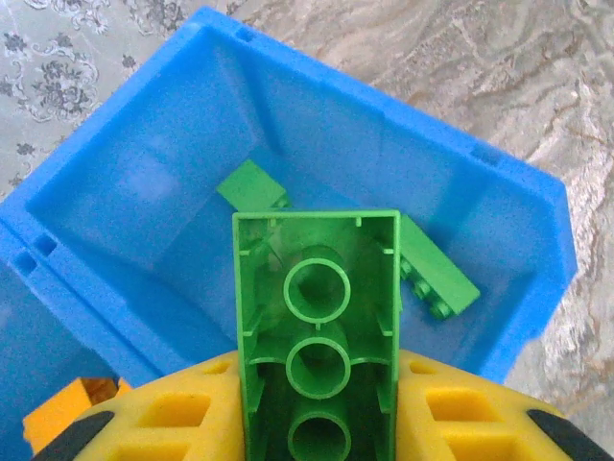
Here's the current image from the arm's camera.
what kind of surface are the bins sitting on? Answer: a shiny, patterned cloth or covering in grey and beige
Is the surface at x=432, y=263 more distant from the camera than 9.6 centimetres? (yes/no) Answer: Yes
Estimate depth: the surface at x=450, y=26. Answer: 32.6 centimetres
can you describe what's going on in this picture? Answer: a gripper with yellow fingers is holding a hollow toy brick, with its open underside and round tubes facing the camera. behind it is a plastic bin with more bricks lying inside. part of another bin is visible at the lower left, with an orange piece in it.
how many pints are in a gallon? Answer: 8 pints
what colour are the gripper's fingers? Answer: yellow, with some black parts
